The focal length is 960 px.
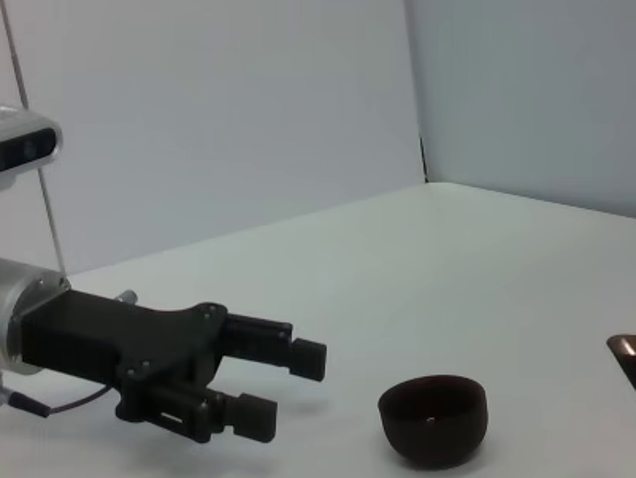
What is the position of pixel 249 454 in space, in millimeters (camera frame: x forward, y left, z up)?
(491, 34, -109)

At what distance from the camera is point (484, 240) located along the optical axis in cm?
80.7

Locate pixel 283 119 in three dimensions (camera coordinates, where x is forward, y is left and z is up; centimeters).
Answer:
(96.2, 3.5, 12.0)

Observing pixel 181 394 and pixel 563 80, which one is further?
pixel 563 80

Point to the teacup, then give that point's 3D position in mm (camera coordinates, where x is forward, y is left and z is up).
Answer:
[435, 420], at (467, -57, -87)

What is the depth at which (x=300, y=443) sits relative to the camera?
49.5 cm

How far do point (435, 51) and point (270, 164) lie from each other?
20.9 centimetres

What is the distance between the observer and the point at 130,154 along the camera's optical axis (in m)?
0.90

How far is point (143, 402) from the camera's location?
17.78 inches

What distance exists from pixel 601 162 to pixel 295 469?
0.47 meters

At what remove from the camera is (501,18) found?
887mm

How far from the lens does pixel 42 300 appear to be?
1.631ft

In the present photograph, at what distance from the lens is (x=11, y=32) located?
32.73 inches

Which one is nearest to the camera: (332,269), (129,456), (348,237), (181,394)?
(181,394)

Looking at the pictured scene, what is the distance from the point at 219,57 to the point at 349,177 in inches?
7.48

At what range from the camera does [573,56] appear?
82.0 centimetres

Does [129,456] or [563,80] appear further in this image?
[563,80]

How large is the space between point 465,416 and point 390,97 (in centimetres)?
62.1
